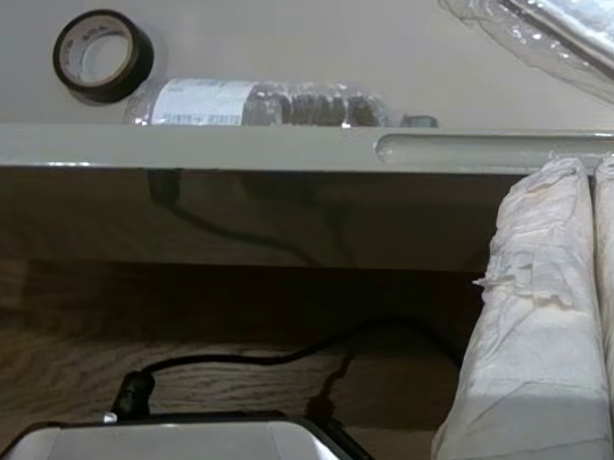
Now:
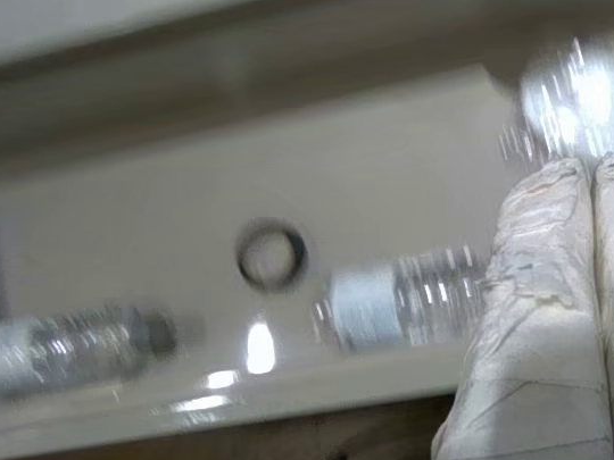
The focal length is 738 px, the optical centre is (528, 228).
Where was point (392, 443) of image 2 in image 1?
[228, 388]
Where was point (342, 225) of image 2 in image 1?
[208, 41]
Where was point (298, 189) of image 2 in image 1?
out of view
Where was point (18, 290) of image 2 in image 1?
out of view
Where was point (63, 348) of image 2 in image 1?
out of view
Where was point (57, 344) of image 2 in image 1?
out of view
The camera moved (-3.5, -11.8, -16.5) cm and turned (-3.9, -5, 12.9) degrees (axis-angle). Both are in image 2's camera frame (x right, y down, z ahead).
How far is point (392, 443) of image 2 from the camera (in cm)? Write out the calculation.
In image 1: (228, 388)
Lens distortion: small
Without the rotation = (228, 388) rotated by (3.9, 5, -12.9) degrees = (339, 386)
Disparity in y = 386 - 443 = -57 px
Pixels from centre = 386 - 228 = 158 px
Depth = (focal length · move down - pixels from centre · move ahead) / disparity = (738 · (-11.8) - 158 · (-16.5)) / (-57) = (-8708.4 - (-2607)) / (-57) = -6101.4 / (-57) = 107.0 cm
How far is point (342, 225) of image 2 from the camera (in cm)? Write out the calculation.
In image 1: (208, 41)
Lens distortion: small
Without the rotation = (208, 41) rotated by (3.9, 5, -12.9) degrees = (239, 63)
Disparity in y = 63 - 225 = -162 px
Pixels from centre = 63 - 228 = -165 px
Depth = (focal length · move down - pixels from centre · move ahead) / disparity = (738 · (-11.8) - (-165) · (-16.5)) / (-162) = (-8708.4 - 2722.5) / (-162) = -11430.9 / (-162) = 70.6 cm
